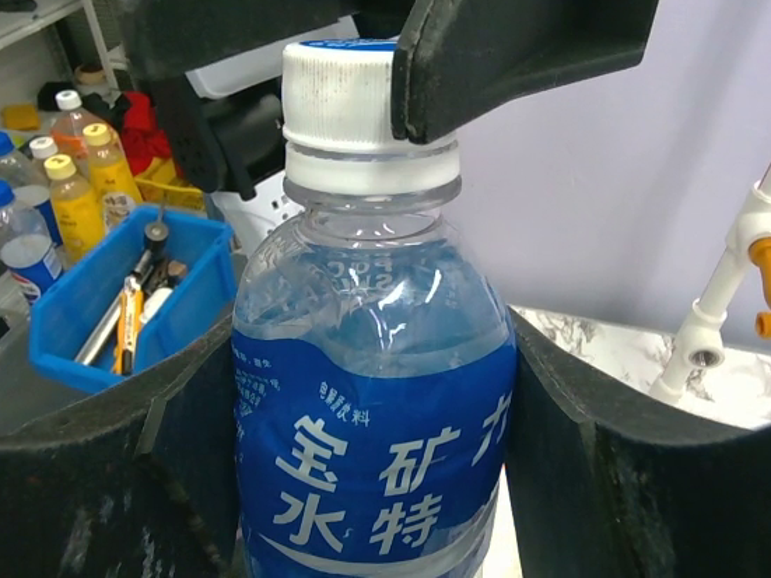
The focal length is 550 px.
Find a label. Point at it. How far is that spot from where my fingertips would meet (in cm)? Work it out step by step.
Where the fingertips would meet: pixel (381, 318), depth ≈ 14.9 cm
Label: pixel (368, 473), depth ≈ 9.1 cm
Ahead = object depth − fingertip depth = 9.1 − 14.9 = -5.8 cm
Right of the fingertips ≈ 0.0 cm
Down from the fingertips ≈ 1.9 cm
Distance = √(ahead² + right² + down²) = √((-5.8)² + 0.0² + 1.9²) = 6.1 cm
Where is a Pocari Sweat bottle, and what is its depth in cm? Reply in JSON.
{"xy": [375, 353], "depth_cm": 8.8}
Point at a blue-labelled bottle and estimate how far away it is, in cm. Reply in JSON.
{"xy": [4, 164], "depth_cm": 67.3}
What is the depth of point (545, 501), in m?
0.089
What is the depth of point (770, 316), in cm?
40.4
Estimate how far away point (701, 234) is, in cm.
69.6
